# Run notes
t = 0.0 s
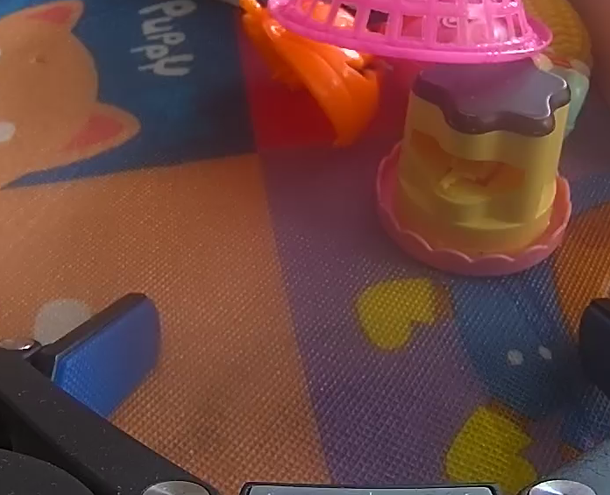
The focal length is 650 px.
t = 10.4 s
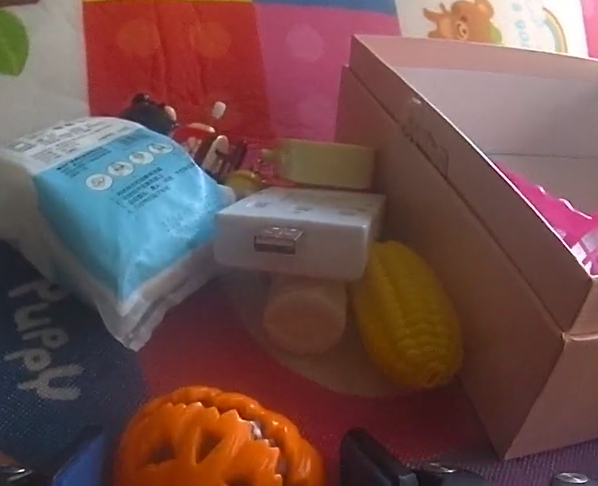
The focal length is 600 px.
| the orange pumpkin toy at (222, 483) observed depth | 117 mm. |
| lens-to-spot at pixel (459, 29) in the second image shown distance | 400 mm. |
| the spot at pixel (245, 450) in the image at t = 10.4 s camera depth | 121 mm. |
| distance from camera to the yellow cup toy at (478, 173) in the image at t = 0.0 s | 156 mm. |
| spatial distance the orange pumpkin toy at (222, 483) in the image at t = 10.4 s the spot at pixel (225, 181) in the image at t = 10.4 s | 164 mm. |
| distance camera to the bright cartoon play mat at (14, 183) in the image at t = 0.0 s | 203 mm. |
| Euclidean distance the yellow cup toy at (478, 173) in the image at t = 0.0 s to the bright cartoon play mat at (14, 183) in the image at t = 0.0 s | 147 mm. |
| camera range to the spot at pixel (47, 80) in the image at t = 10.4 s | 281 mm. |
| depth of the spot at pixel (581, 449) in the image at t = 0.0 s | 134 mm. |
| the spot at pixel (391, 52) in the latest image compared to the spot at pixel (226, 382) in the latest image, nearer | The spot at pixel (226, 382) in the latest image. |
